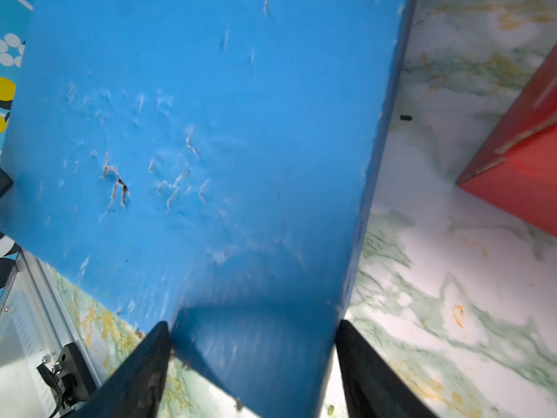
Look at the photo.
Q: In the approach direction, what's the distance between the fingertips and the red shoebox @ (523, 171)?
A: About 0.6 in.
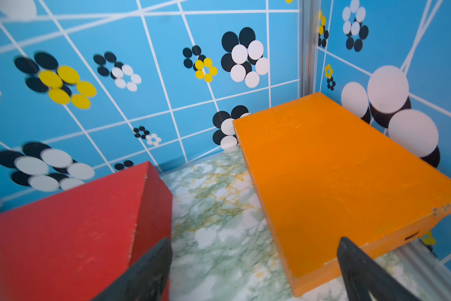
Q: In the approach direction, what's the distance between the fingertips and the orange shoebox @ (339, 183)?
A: About 5.8 in.
